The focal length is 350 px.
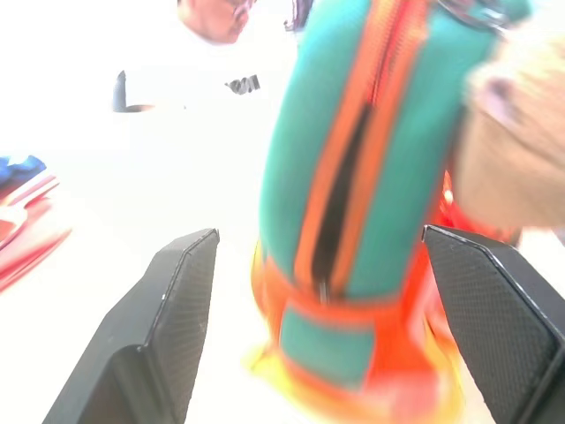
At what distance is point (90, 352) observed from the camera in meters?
0.063

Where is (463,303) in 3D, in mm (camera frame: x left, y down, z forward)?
(-44, 22, 84)

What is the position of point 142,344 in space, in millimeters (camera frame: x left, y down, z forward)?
(24, 23, 60)

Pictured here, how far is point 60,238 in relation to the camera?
44.8 cm

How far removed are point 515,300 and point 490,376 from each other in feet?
0.066

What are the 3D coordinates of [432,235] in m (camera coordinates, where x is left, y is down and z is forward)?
(-0.045, 0.007, 0.104)

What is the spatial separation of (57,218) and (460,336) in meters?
0.527

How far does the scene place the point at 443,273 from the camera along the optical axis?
3.80 inches

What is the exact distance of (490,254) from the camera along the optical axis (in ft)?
0.243

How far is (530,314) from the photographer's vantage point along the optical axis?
0.203 ft

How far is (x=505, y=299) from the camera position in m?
0.068

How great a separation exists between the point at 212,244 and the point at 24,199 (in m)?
0.539

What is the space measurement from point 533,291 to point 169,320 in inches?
2.73

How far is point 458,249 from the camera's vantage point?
0.282ft

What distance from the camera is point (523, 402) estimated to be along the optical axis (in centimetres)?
6.3

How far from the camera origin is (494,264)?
0.072 m

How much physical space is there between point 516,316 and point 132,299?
2.87 inches
